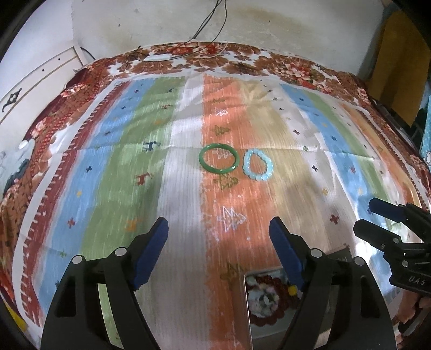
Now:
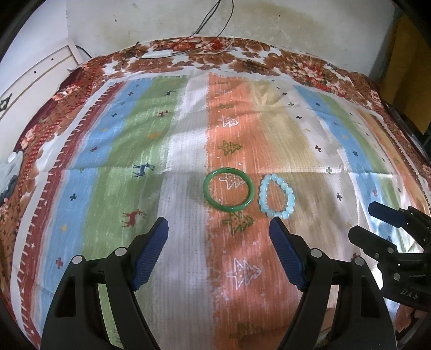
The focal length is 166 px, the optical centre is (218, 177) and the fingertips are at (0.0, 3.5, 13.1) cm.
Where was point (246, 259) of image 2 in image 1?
[232, 207]
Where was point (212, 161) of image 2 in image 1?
[206, 139]
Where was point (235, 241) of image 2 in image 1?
[224, 194]
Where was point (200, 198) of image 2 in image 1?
[197, 164]
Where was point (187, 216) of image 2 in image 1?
[186, 176]
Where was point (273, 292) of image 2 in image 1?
[257, 237]
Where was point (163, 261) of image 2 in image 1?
[165, 207]
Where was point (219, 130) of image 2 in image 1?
[212, 118]
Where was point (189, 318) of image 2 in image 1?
[185, 255]
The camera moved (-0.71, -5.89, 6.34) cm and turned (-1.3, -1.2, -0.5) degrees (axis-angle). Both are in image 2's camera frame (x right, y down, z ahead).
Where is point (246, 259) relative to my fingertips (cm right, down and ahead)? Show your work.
In image 1: (232, 207)
Lens distortion: too large to triangulate
Depth by eye ≈ 18.2 cm
Right of the camera ≈ 3.3 cm
Down from the camera ≈ 9.8 cm
Offset = (right, down, depth) - fingertips = (3.3, 9.8, 18.2) - (0.0, 3.5, 13.1) = (3.3, 6.3, 5.1) cm
Would closing now pinch that exact spot? no
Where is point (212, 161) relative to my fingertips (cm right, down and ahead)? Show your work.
In image 1: (206, 139)
Lens distortion: small
Without the rotation = (206, 139) rotated by (1.3, 1.2, 0.5) degrees = (210, 135)
Shift in y = 135 - 161 = -26 px
Pixels from centre = 135 - 177 = -42 px
Depth = (focal length * move down - pixels from centre * move ahead) / shift = (166 * (-5.89) - (-42) * 6.34) / (-26) = (-977.74 - (-266.28)) / (-26) = -711.46 / (-26) = 27.4 cm
Right of the camera = (x - centre x) * depth / focal length = (212 - 218) * 27.4 / 166 = -1.0 cm
Down from the camera = (y - centre y) * depth / focal length = (161 - 177) * 27.4 / 166 = -2.6 cm
Offset = (right, down, depth) - fingertips = (-1.0, -2.6, 27.4) - (0.0, 3.5, 13.1) = (-1.0, -6.1, 14.3) cm
Would closing now pinch that exact spot? no
